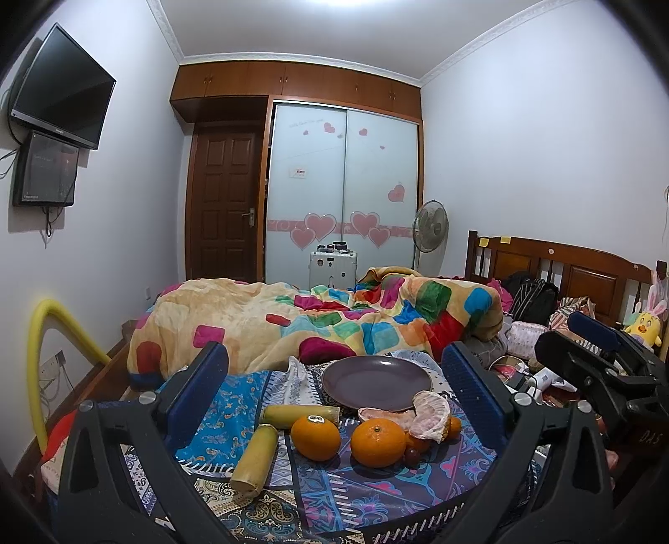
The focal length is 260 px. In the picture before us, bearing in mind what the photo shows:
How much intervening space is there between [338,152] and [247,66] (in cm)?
131.3

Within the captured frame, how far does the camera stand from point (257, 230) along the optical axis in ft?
6.981

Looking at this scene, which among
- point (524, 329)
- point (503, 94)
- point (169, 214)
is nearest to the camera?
point (524, 329)

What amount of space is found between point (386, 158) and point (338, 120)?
59.2 cm

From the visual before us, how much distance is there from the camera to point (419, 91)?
2.236 m

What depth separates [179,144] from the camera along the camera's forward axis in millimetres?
2234

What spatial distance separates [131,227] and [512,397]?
85.31 inches

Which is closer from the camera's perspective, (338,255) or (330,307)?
(330,307)

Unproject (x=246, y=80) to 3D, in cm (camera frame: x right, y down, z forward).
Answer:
(-83.9, -179.2, 183.5)

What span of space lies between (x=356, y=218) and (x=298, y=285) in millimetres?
810

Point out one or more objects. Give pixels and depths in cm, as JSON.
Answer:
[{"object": "peeled pomelo segments", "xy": [431, 414], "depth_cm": 28.4}, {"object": "stickered orange", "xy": [316, 437], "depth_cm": 24.4}, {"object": "colourful quilt", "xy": [335, 322], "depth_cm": 85.0}, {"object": "purple plate", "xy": [376, 383], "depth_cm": 43.5}, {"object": "round orange", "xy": [379, 442], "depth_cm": 23.6}, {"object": "patterned cloth", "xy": [234, 414], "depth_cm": 30.7}]

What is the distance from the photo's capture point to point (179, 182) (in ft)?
7.915

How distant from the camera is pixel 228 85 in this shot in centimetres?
180.5

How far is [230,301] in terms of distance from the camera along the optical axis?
88.9 centimetres

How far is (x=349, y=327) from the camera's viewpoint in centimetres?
79.1

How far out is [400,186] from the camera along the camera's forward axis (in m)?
2.379

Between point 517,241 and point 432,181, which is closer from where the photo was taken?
point 517,241

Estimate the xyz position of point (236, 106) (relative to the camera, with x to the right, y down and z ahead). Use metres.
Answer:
(-0.995, -1.640, 2.057)
